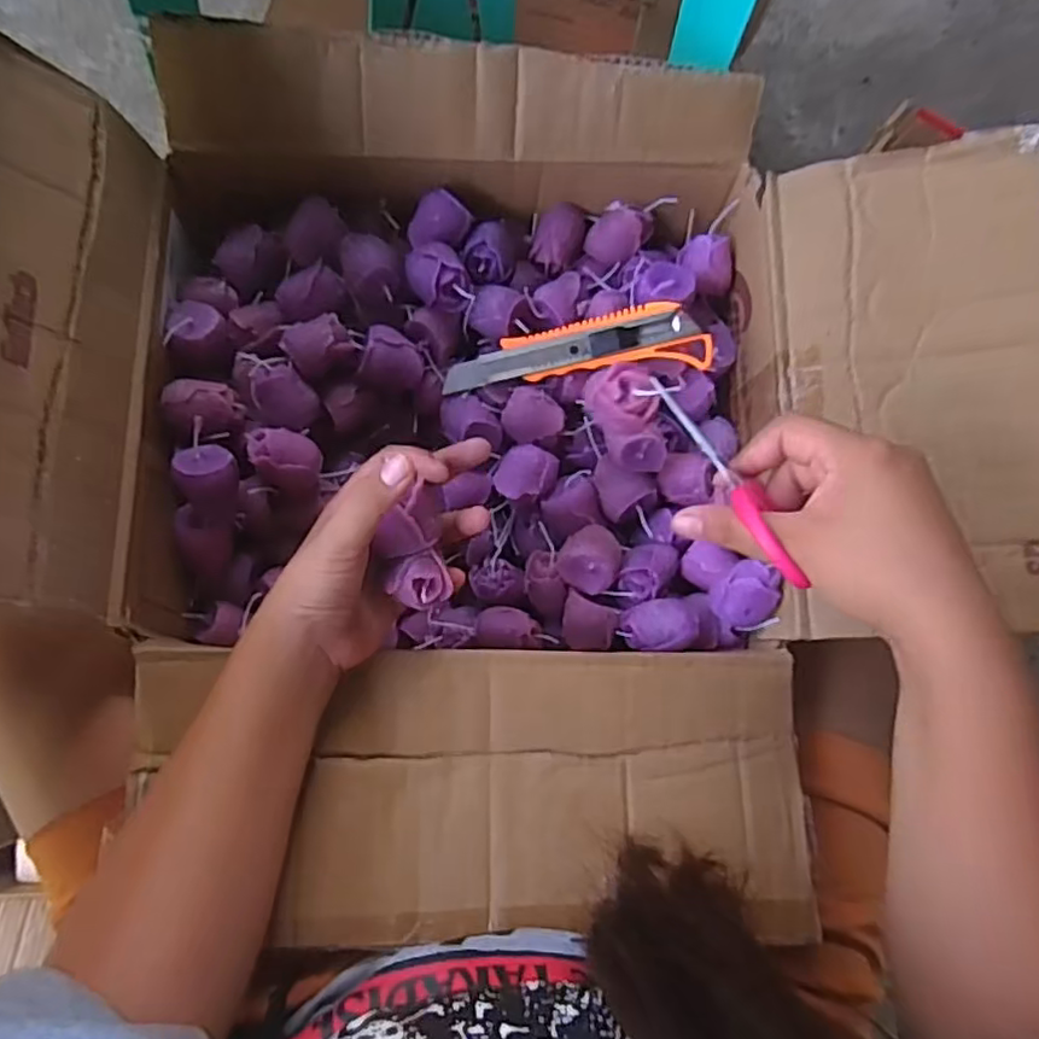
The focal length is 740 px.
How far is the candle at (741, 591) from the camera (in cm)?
45.0
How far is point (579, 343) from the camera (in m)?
0.472
